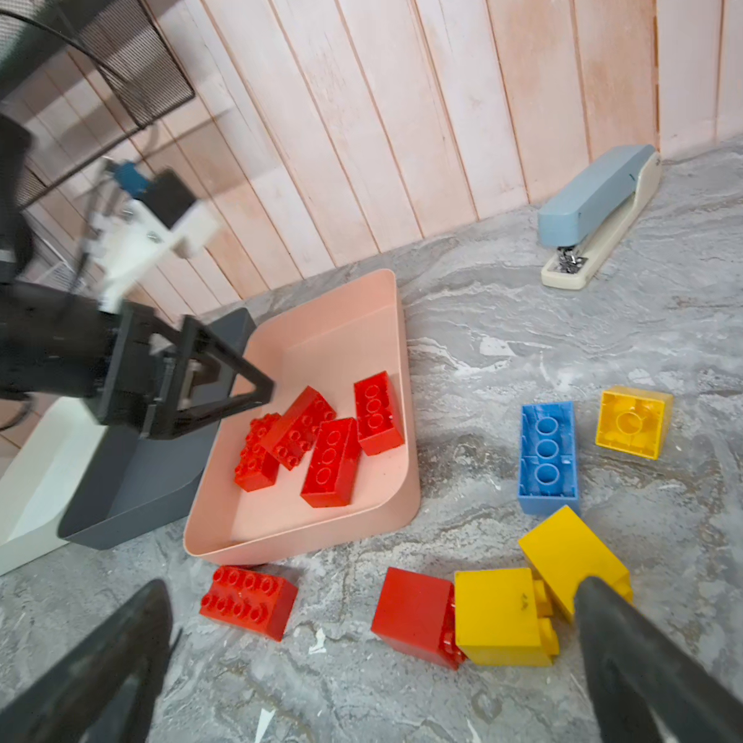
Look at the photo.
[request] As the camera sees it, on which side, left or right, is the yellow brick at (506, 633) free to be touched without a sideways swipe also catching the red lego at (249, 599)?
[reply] right
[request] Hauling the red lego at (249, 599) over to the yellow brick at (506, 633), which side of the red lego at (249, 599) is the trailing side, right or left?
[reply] left
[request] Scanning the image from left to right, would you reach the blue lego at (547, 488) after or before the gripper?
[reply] after
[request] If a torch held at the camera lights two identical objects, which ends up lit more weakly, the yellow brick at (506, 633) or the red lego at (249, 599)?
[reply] the red lego
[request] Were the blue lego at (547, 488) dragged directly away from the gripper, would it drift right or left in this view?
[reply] right
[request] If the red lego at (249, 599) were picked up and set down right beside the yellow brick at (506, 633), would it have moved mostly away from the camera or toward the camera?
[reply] toward the camera
